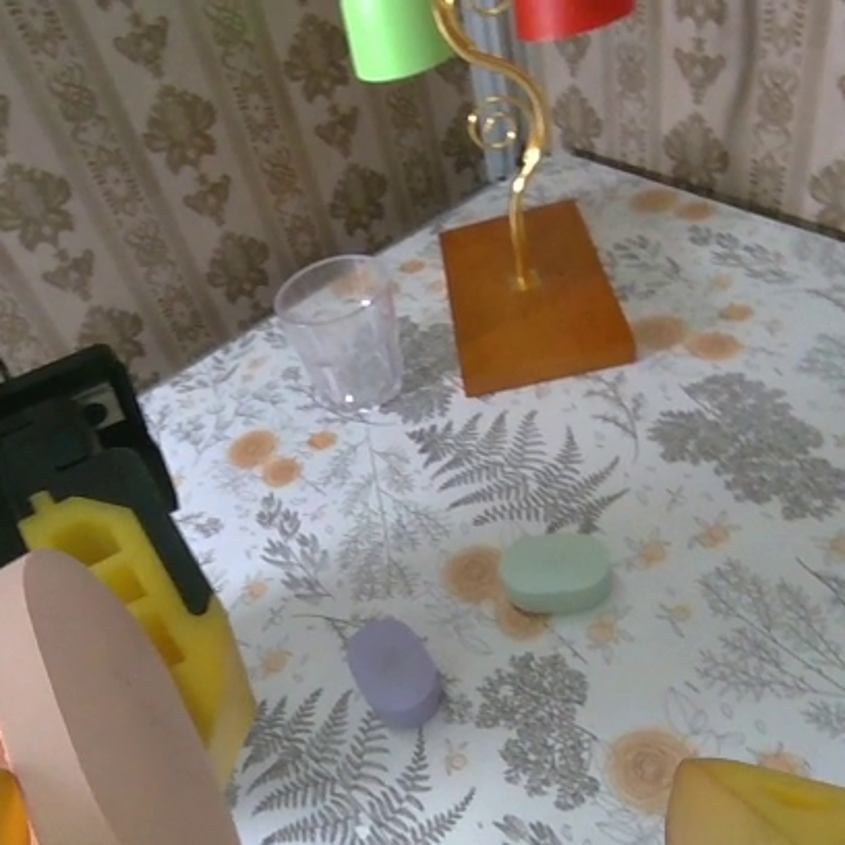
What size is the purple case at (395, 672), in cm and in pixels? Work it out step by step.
True size ≈ 6.3 cm
Opposite edges: (369, 620), (422, 726)
Size in pixels = √((422 − 369)² + (726 − 620)²) = 119 px
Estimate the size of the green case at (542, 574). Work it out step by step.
True size ≈ 5.8 cm
Opposite edges: (500, 574), (612, 574)
Size in pixels = 612 − 500 = 112 px
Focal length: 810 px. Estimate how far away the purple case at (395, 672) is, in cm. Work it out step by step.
Distance = focal length × true size / size in pixels = 810 × 6.3 / 119 = 42.9 cm
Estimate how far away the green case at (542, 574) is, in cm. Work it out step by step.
Distance = focal length × true size / size in pixels = 810 × 5.8 / 112 = 41.9 cm
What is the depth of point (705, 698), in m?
0.389
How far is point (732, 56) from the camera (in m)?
0.602
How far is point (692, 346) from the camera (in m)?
0.557
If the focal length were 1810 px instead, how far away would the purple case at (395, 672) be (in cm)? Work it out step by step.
Distance = focal length × true size / size in pixels = 1810 × 6.3 / 119 = 95.8 cm
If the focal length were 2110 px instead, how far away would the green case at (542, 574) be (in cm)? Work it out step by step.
Distance = focal length × true size / size in pixels = 2110 × 5.8 / 112 = 109.3 cm
